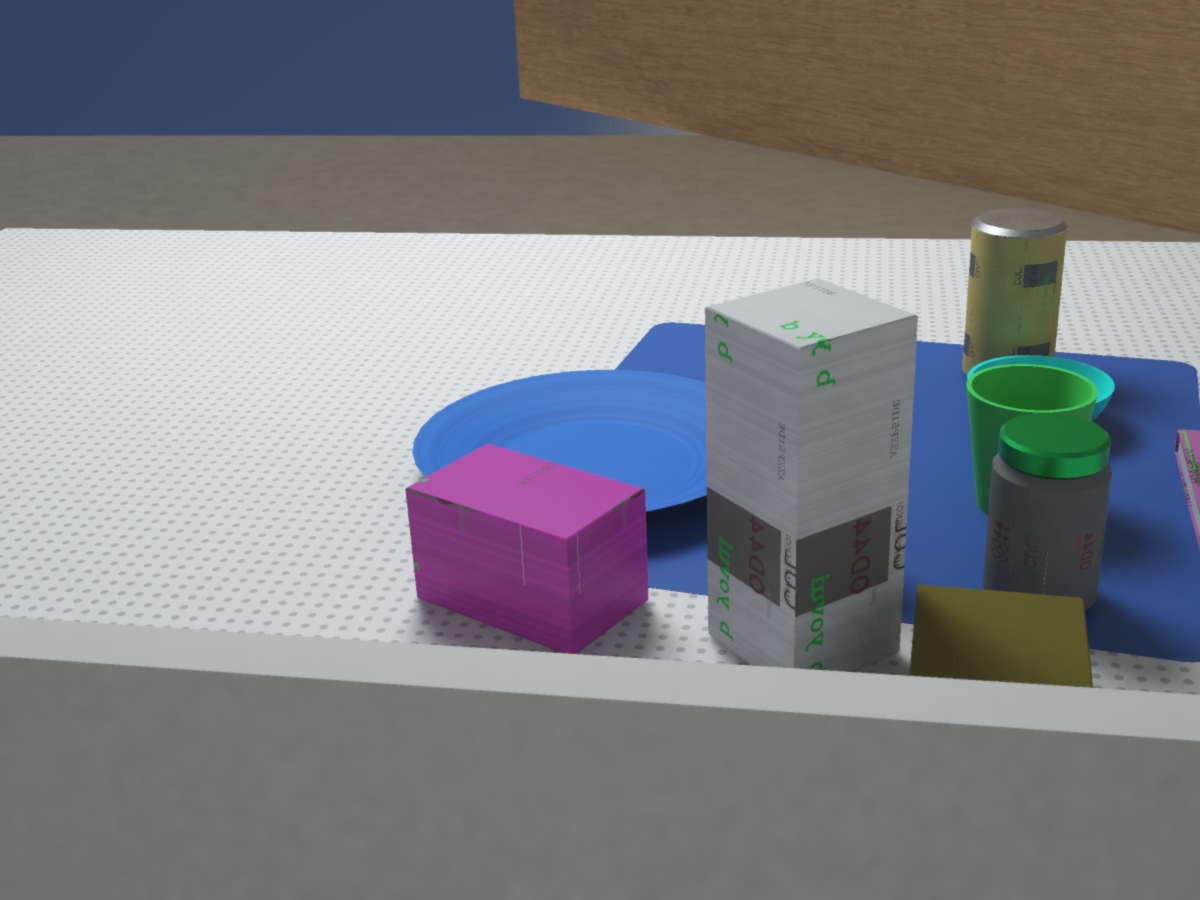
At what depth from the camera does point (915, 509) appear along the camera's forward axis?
2.937 feet

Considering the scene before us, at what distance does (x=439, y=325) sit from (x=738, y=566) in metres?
0.579

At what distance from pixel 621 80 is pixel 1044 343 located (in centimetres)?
479.2

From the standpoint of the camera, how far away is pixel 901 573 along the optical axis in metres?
0.729

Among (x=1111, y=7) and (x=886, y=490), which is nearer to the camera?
(x=886, y=490)

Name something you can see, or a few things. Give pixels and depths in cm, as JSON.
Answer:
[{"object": "box", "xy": [529, 546], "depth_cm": 74.7}, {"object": "can", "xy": [1013, 285], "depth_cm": 102.2}]

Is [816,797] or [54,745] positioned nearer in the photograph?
[816,797]

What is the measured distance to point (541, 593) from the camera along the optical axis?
0.755 metres

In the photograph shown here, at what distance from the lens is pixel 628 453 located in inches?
38.50

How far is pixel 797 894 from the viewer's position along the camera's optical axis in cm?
39.0

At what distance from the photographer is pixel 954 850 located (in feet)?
1.229

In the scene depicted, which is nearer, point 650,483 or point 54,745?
point 54,745

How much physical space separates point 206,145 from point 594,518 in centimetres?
518.5

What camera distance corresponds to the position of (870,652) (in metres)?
0.737

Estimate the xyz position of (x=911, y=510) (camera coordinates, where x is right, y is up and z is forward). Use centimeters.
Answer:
(19.4, -3.8, 89.4)

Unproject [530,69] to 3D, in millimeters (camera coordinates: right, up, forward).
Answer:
(-293, 1602, 6047)

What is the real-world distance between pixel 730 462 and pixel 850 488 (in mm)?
61

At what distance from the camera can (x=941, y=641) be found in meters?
0.678
